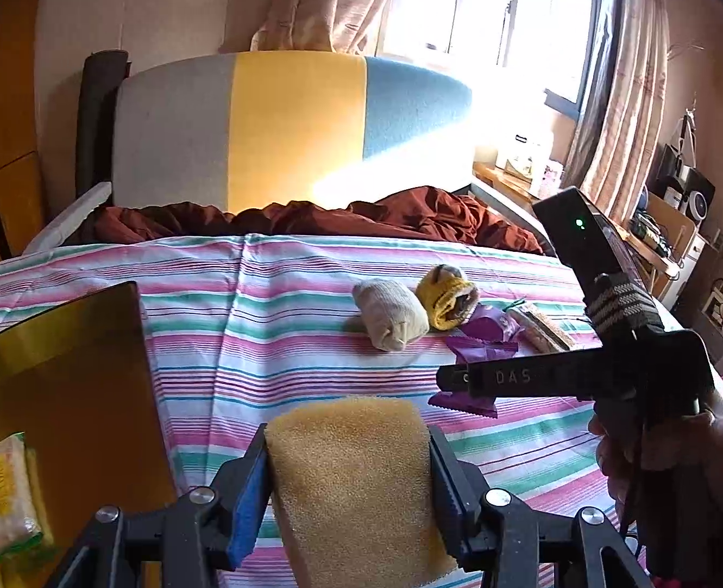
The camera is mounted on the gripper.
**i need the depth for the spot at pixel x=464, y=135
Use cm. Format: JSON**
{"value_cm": 97.8}

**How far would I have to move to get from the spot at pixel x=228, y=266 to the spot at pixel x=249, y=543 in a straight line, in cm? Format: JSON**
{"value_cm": 34.8}

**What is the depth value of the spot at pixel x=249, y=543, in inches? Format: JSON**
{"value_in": 2.5}

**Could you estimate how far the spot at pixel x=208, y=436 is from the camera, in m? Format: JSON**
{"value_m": 0.194}

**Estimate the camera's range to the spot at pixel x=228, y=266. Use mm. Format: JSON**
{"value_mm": 372}

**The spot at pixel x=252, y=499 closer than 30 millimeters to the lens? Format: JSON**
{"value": false}

